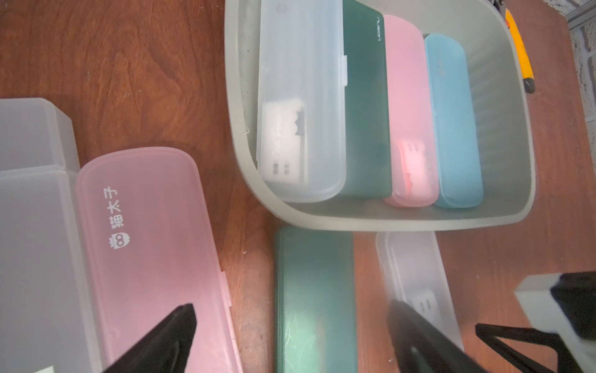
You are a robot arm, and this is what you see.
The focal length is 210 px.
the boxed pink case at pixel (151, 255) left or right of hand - left
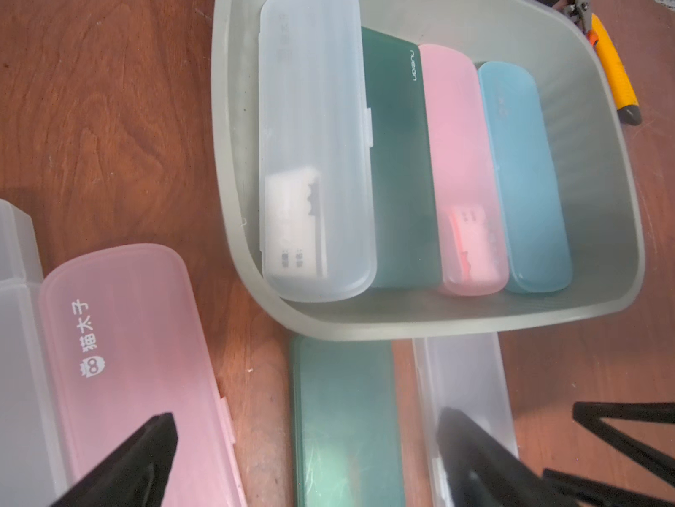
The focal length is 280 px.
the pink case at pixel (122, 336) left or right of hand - left
